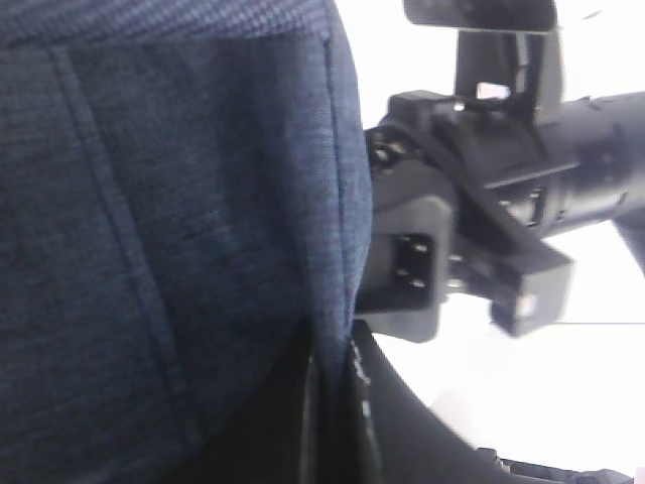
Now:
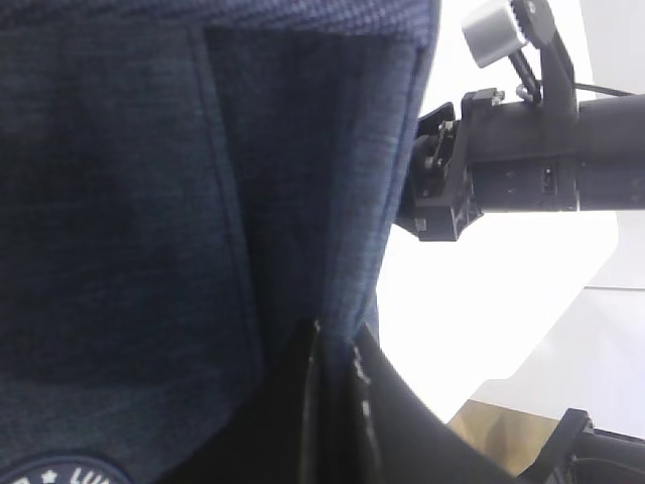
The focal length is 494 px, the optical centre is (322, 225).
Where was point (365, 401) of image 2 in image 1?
on the gripper
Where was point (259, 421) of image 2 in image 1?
on the gripper
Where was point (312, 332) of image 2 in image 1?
on the gripper
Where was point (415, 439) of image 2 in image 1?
on the gripper
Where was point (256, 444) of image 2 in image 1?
on the gripper
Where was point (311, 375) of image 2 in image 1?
on the gripper
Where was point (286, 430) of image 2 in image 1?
on the gripper
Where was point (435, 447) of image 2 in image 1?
on the gripper
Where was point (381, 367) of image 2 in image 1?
on the gripper
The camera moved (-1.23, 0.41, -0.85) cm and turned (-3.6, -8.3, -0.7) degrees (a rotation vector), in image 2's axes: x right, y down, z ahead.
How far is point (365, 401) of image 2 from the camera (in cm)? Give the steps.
Match in image 1: it moves with the camera, so can't triangulate
Estimated depth ~ 8.1 cm
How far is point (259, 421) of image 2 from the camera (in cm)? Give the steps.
Match in image 1: it moves with the camera, so can't triangulate
Estimated depth ~ 7.5 cm
